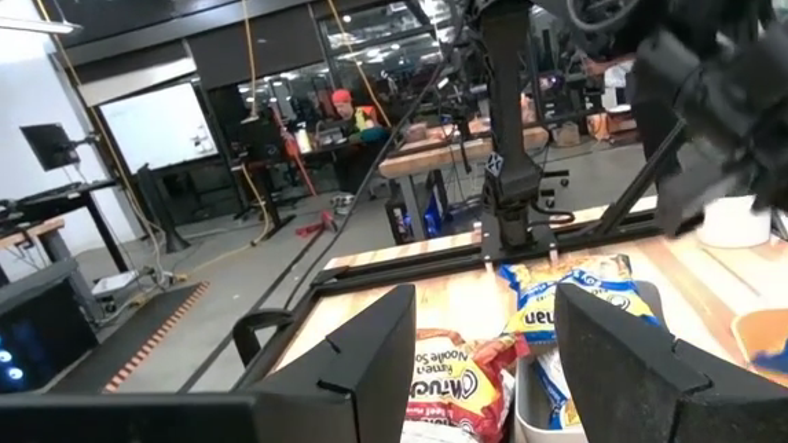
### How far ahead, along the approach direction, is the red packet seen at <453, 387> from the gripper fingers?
~17.2 cm

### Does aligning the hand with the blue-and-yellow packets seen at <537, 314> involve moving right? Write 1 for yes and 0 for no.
1

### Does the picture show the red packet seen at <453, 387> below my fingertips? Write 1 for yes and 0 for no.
1

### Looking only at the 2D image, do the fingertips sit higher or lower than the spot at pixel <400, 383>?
higher

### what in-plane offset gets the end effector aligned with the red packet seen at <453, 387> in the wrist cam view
left: 0.3 cm and down: 16.8 cm

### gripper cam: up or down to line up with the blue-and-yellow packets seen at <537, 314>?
down

